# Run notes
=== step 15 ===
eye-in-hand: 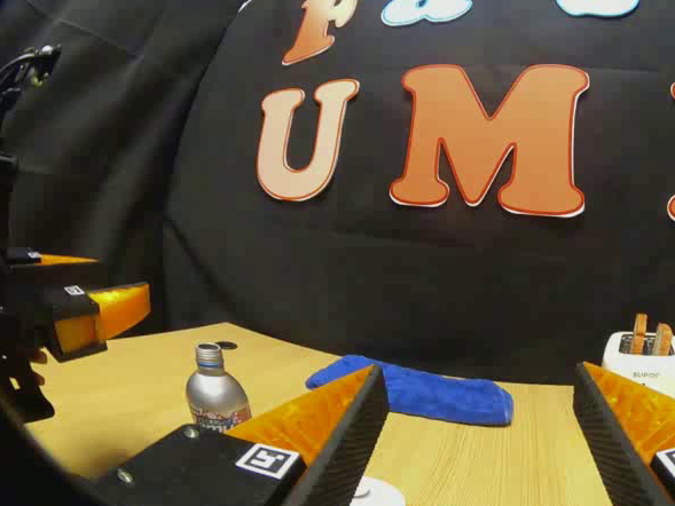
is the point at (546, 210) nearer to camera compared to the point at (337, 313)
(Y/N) Y
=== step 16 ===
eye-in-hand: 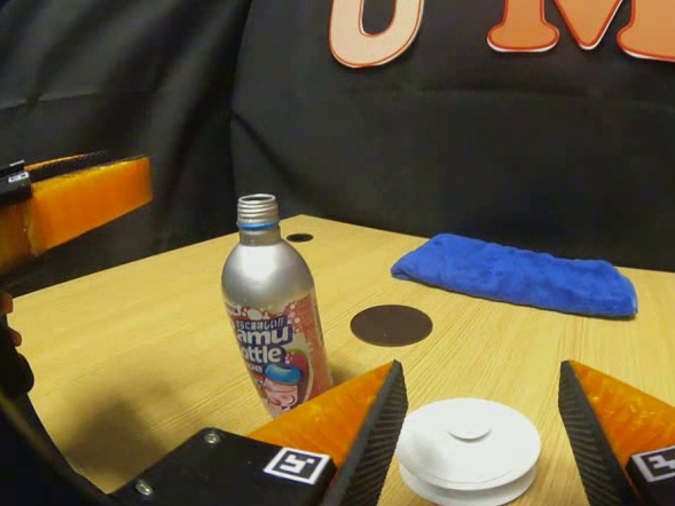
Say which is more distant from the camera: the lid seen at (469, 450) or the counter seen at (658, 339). The counter
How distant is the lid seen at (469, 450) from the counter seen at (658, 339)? 0.312 m
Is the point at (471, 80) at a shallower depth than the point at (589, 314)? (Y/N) N
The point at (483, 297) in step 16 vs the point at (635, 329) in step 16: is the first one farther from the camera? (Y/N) Y
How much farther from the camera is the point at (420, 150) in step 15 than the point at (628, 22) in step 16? 0.375 m
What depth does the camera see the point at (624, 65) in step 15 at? 0.411 m
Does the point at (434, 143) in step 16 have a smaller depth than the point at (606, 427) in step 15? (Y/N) N
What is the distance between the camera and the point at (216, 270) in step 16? 0.652 m
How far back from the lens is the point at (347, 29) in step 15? 0.826 m
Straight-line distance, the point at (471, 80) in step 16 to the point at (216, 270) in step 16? 0.590 m
